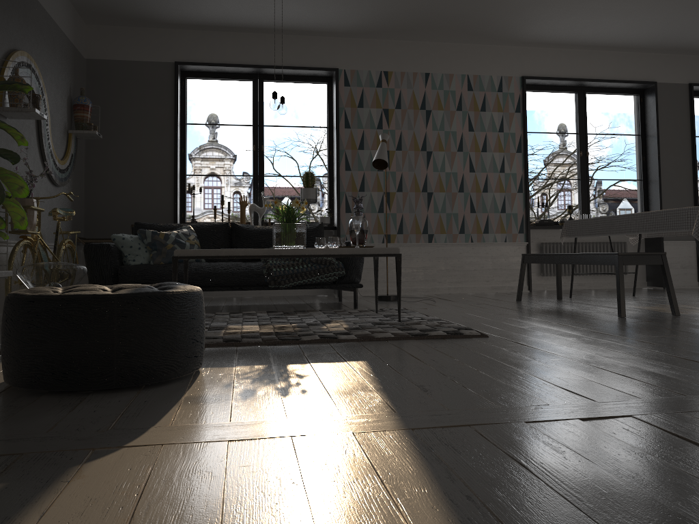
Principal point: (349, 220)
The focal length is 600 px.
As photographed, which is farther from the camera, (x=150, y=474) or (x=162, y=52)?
(x=162, y=52)

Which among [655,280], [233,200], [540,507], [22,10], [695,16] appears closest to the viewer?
[540,507]

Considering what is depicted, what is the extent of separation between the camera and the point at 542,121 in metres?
41.1

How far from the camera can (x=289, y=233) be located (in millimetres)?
4120

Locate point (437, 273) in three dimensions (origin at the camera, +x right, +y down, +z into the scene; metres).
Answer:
(1.03, 0.62, 7.06)

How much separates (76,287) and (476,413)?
1601 millimetres

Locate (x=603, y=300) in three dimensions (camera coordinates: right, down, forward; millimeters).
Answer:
(2434, 764, 5782)

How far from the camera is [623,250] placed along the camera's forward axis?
7.68 meters

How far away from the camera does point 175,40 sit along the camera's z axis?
6.71m

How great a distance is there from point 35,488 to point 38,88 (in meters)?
4.52

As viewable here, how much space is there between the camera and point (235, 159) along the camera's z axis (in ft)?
123

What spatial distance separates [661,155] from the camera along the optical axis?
7.66 metres

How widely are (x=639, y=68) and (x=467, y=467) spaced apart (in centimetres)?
766

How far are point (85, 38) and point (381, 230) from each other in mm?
3869

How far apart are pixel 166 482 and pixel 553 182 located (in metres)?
10.6

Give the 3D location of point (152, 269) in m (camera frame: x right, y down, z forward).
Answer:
(-1.61, 0.40, 4.94)

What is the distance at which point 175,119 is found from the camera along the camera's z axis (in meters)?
6.64

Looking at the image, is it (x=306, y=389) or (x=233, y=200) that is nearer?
(x=306, y=389)

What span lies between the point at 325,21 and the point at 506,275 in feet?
11.8

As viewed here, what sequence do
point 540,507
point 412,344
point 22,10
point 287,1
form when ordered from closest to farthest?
1. point 540,507
2. point 412,344
3. point 22,10
4. point 287,1

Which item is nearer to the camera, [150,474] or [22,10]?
[150,474]

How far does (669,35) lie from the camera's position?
7.08 meters

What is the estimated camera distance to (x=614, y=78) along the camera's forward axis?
25.0ft
